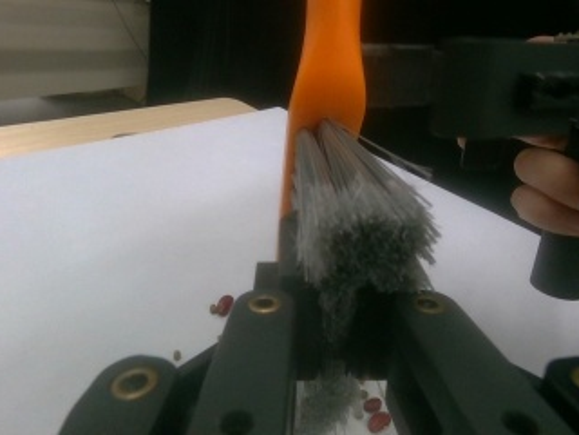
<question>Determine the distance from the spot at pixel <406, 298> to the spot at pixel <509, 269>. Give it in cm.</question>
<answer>around 38.0 centimeters</answer>
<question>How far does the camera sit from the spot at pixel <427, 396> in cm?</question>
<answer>around 6.0 centimeters</answer>
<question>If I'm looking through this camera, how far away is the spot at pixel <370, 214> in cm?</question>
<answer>around 7.3 centimeters</answer>
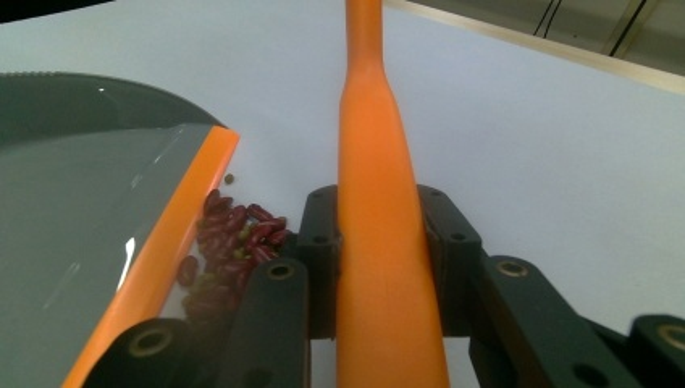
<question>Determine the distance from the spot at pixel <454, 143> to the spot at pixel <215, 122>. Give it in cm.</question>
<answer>around 15.7 centimeters</answer>
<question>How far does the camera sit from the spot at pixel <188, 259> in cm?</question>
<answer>around 15.7 centimeters</answer>
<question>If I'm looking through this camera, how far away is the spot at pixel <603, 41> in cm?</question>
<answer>around 113.8 centimeters</answer>
